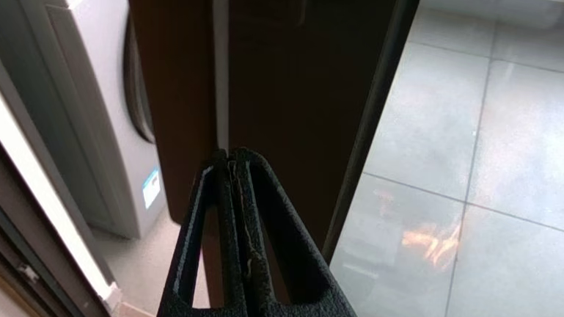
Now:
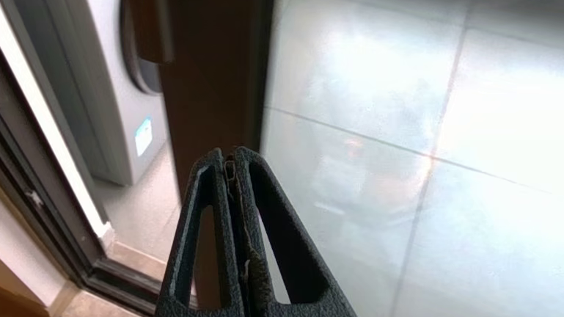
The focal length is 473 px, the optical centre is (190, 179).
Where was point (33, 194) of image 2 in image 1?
[26, 268]
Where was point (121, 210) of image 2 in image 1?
[127, 266]
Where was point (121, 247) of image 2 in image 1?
[128, 309]
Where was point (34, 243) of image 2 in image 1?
out of view
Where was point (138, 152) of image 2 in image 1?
[146, 205]
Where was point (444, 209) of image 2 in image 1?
[483, 262]
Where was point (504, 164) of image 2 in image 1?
[548, 211]
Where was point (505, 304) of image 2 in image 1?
out of view
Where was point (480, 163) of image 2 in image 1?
[520, 209]
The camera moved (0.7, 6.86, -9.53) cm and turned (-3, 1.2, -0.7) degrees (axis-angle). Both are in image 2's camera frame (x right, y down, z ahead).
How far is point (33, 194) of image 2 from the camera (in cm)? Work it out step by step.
Same point in image 1: (26, 268)
Lens distortion: small
Without the rotation = (26, 268) rotated by (3, -1.2, 0.7) degrees = (15, 241)
Disparity in y = 241 - 194 = 47 px
Pixels from centre = 241 - 179 = 62 px
Depth = (focal length × move down - pixels from centre × move ahead) / disparity = (473 × 6.86 - 62 × (-9.53)) / 47 = (3244.78 - (-590.86)) / 47 = 3835.64 / 47 = 81.6 cm
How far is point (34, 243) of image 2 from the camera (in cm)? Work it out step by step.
Same point in image 1: out of view, so can't triangulate
Estimated depth ≈ 92.2 cm
